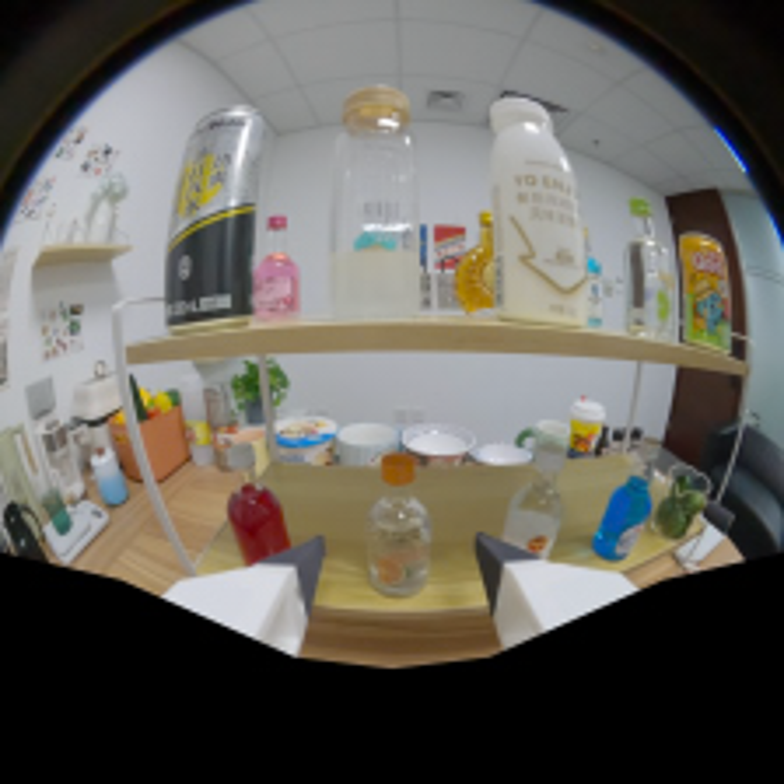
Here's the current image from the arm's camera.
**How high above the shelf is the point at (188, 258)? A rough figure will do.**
Its height is 0.21m.

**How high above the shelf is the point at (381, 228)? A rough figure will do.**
It's 0.21m up.

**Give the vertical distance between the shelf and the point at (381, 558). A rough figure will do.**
Its height is 0.04m.

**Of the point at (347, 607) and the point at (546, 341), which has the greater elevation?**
The point at (546, 341) is higher.

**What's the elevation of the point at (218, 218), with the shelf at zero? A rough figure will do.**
Its height is 0.23m.

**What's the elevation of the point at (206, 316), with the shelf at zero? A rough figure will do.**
It's 0.18m up.

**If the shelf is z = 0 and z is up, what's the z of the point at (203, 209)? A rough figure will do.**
It's 0.23m up.

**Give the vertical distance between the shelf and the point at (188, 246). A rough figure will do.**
It's 0.22m up.

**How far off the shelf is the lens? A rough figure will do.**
The camera is at 0.17m.

